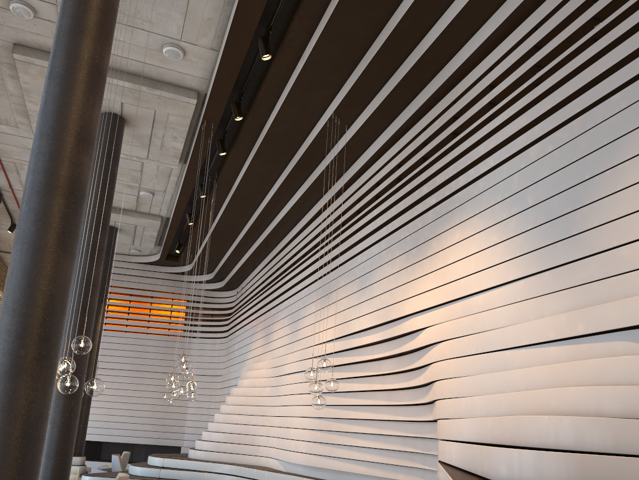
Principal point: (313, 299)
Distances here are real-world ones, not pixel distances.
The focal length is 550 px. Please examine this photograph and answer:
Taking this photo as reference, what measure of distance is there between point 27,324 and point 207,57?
4.96m

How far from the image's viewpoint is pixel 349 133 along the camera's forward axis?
7353 mm

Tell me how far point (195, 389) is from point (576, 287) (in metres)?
6.79

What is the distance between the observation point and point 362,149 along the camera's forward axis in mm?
7575

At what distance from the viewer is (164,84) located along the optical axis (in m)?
7.59

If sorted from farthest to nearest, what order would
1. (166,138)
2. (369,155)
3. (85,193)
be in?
(166,138) → (369,155) → (85,193)

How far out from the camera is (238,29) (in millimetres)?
6189

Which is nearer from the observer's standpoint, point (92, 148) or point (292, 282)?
point (92, 148)

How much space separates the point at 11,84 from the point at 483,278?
23.6 ft

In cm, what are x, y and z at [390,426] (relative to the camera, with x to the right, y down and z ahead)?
(97, 159, 691)

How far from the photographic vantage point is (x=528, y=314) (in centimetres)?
413

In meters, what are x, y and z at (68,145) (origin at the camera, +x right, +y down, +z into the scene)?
(-1.58, -0.99, 3.56)

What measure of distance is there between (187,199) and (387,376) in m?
6.28

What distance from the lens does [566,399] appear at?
3.18 metres

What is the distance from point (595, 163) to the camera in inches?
146

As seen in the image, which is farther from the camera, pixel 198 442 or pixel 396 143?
pixel 198 442

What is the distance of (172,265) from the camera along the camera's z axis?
52.5 feet

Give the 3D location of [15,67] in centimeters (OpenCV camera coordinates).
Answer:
(-392, -306, 725)

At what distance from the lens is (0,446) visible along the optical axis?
3.10m

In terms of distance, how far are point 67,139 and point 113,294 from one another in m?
12.9

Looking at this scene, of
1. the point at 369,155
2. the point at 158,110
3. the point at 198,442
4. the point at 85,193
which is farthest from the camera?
the point at 198,442

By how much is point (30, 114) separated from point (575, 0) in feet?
24.9

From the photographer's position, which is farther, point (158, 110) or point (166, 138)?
point (166, 138)
